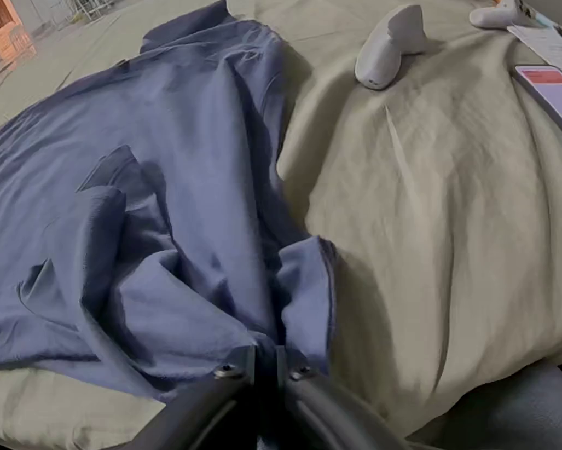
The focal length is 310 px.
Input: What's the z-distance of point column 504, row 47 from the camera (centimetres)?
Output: 26.7
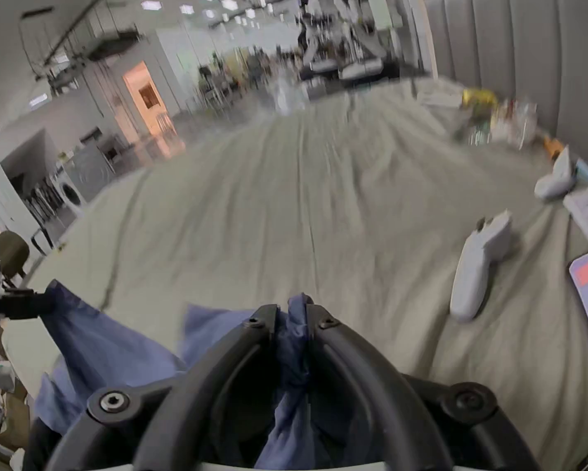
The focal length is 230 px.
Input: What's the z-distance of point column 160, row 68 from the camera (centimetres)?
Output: 462.5
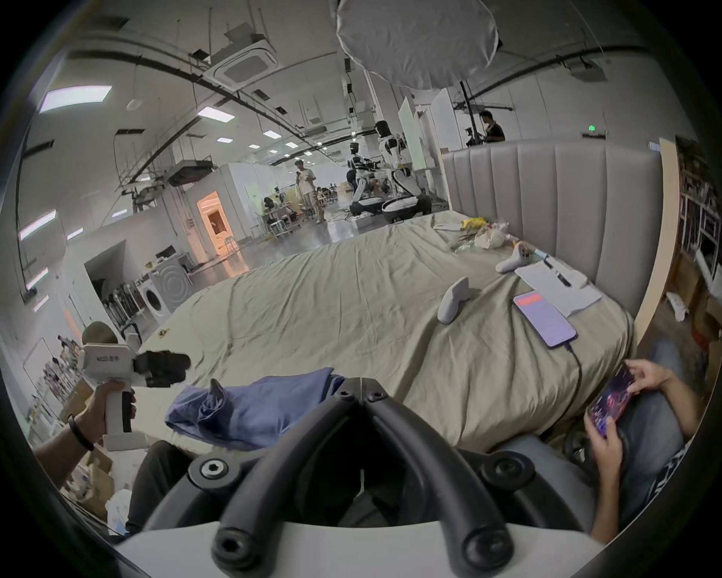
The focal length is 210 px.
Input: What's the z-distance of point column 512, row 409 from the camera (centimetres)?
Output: 22.3
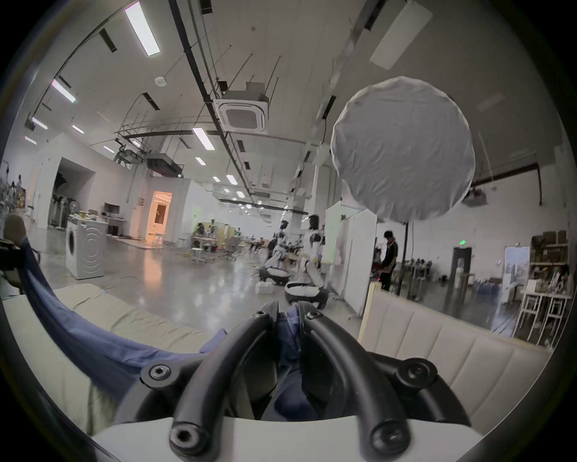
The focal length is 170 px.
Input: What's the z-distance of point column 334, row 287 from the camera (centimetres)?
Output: 396.7
